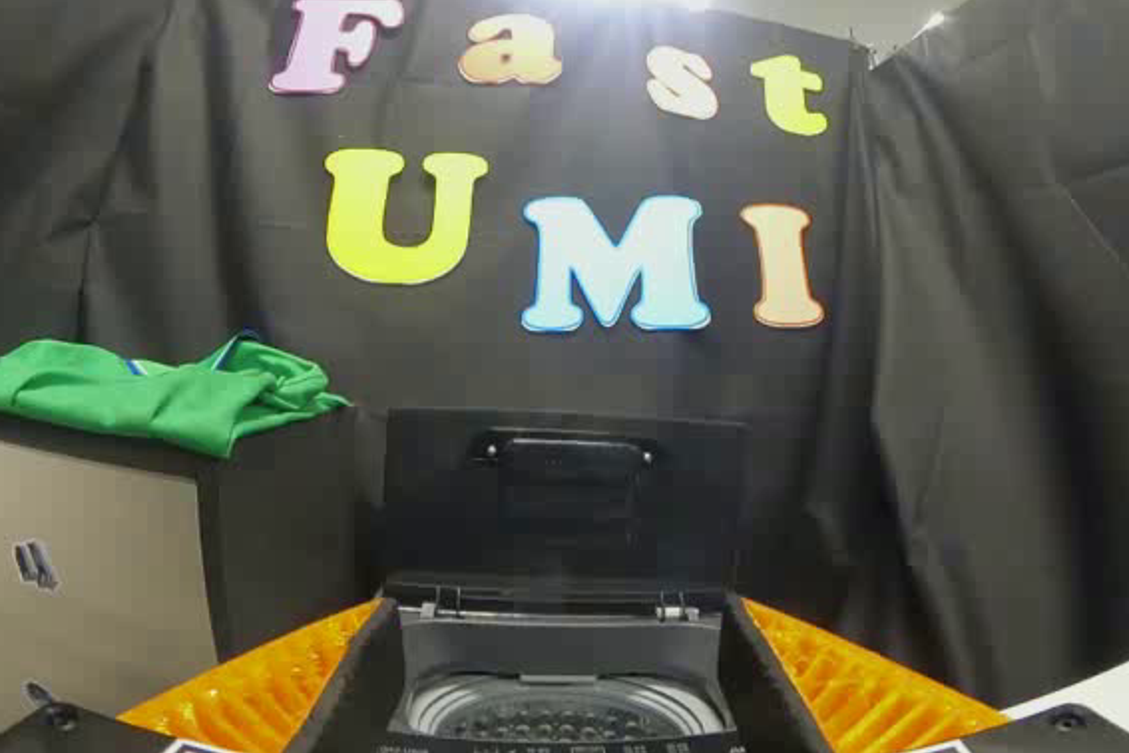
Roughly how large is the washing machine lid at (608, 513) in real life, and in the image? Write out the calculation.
Real span ≈ 36.0 cm
Endpoints: (381, 506), (741, 518)
Span in the image = sqrt((741 - 381)^2 + (518 - 506)^2) = 360 px
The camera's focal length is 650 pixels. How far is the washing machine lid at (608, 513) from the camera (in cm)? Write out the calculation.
Distance from the camera = focal length * real span / span in the image = 650 * 36.0 / 360 = 65.0 cm
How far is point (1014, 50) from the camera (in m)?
0.96
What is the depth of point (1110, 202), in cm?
76.8
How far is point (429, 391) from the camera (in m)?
1.16
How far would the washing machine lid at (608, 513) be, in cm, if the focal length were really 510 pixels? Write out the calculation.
Distance from the camera = focal length * real span / span in the image = 510 * 36.0 / 360 = 51.0 cm
